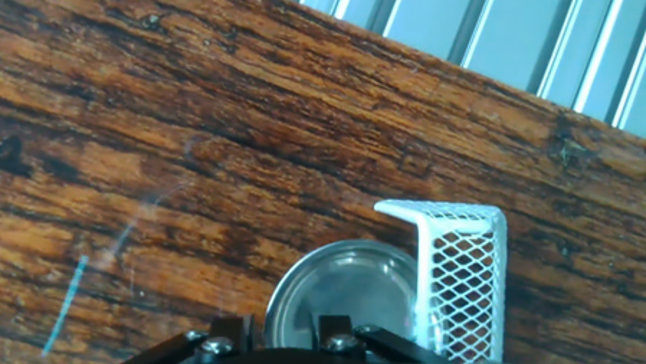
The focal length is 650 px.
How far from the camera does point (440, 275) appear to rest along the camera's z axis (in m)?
0.23

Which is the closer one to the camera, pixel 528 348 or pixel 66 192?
pixel 66 192

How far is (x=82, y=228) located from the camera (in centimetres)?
26.5

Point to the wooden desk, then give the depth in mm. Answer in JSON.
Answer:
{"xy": [45, 110], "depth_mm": 260}

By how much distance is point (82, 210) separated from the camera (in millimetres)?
265

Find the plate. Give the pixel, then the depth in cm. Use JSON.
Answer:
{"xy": [335, 297], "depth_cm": 28.3}

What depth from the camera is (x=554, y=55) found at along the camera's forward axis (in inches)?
11.96

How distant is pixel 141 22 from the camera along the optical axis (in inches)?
10.47

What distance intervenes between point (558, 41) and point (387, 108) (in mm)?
88

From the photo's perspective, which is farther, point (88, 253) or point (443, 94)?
point (443, 94)

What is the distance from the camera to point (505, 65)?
300 millimetres

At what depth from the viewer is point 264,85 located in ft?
0.91

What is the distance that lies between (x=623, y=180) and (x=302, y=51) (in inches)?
6.37

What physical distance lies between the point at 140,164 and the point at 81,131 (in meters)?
0.03

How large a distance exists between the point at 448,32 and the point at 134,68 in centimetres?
14.0

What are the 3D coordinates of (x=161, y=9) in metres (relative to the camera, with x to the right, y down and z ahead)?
(-0.068, -0.073, 0.267)

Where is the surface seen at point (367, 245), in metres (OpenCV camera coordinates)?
(0.019, 0.027, 0.276)

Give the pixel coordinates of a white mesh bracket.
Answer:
(449, 275)

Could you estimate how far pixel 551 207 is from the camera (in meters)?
0.30

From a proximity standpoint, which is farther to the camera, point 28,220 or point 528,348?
point 528,348
